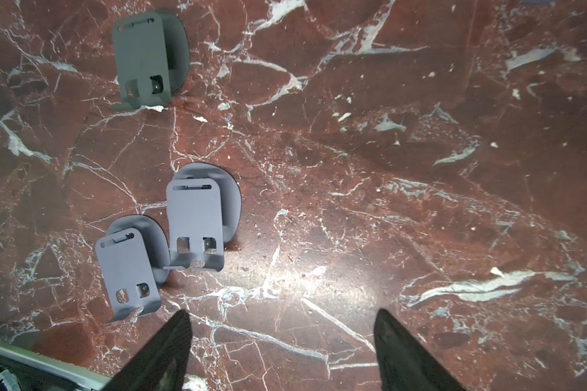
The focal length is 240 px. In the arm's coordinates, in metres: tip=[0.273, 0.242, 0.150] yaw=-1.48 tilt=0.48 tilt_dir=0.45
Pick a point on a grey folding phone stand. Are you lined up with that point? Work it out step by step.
Grey folding phone stand: at (151, 48)
Going straight down, the gripper lands at: (306, 241)
Gap right in the image ≈ -0.148 m
Gap up in the image ≈ 0.173 m
Image right, in the arm's axes = (cos(yaw), sin(yaw)) = (cos(-1.48), sin(-1.48)) = (0.091, -0.996)
Image up, in the arm's axes = (-sin(yaw), cos(yaw)) = (0.996, 0.091)
Move = gap right · image right + gap up · image up = -0.148 · (0.091, -0.996) + 0.173 · (0.996, 0.091) = (0.159, 0.163) m
New position = tip + move = (0.273, 0.242) + (0.159, 0.163) = (0.432, 0.405) m
Length of the move = √(0.159² + 0.163²) = 0.228 m
Lined up (within 0.02 m)? 0.228 ≥ 0.02, so no
